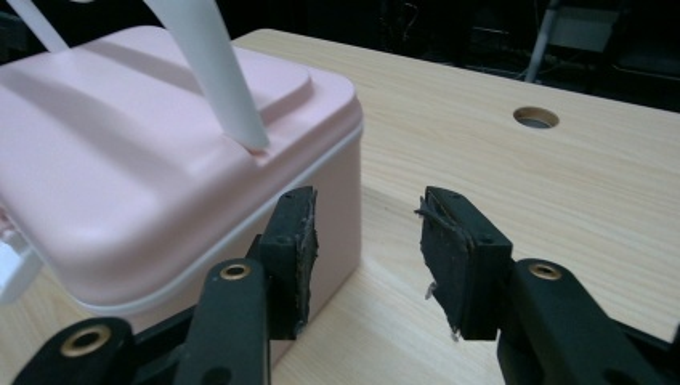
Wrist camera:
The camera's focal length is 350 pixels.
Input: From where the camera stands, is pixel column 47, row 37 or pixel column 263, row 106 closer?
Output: pixel column 263, row 106
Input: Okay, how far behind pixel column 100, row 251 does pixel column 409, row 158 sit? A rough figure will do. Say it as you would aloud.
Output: twenty-six centimetres
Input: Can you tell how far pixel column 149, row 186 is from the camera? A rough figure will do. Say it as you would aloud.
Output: twelve centimetres
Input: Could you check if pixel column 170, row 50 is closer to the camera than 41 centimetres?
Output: yes
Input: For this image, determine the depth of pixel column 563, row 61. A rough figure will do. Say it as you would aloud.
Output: one hundred sixty-six centimetres
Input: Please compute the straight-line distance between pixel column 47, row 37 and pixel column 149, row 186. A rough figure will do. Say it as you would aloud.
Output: eighteen centimetres
